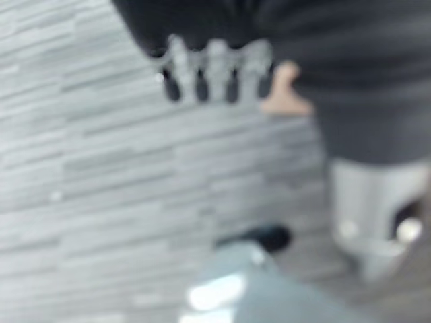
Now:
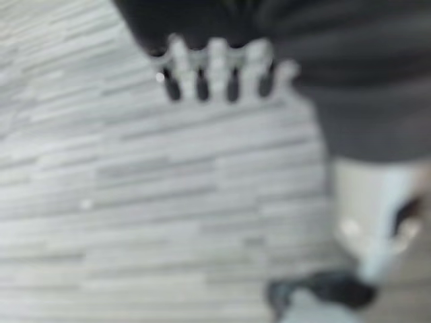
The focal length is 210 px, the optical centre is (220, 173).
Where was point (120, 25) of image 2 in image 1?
[77, 18]
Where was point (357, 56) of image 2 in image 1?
on the gripper
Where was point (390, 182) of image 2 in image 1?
moved
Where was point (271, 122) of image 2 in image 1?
[218, 115]
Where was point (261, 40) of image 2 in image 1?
on the gripper
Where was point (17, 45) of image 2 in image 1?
out of view
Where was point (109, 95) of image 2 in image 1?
[69, 92]
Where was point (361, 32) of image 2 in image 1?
on the gripper
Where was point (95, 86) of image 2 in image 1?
[54, 82]
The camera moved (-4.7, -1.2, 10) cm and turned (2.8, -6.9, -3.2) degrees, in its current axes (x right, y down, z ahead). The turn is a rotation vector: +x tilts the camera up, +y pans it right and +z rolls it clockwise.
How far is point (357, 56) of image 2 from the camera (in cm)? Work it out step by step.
In image 1: it moves with the camera, so can't triangulate
Depth ≈ 9.5 cm
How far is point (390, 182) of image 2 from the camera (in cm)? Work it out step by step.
In image 1: it moved, so can't triangulate
Depth ≈ 13.3 cm
